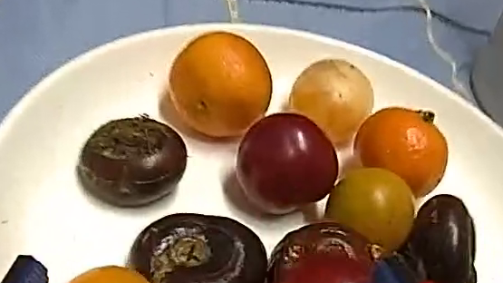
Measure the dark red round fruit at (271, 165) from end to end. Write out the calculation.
True size ≈ 3.9 cm
Endpoints: (237, 177), (332, 145)
Size in the image = sqrt((332 - 237)^2 + (177 - 145)^2) = 100 px
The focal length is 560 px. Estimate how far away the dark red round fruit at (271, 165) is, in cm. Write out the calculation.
Distance = focal length * true size / size in the image = 560 * 3.9 / 100 = 21.8 cm
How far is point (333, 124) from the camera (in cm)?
25.9
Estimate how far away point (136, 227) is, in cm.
21.6
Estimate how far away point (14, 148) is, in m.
0.199
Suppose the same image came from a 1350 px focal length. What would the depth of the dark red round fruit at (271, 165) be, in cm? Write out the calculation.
Distance = focal length * true size / size in the image = 1350 * 3.9 / 100 = 52.6 cm
